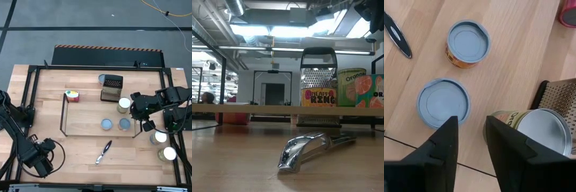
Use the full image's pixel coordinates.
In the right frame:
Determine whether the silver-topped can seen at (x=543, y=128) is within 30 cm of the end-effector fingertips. Yes.
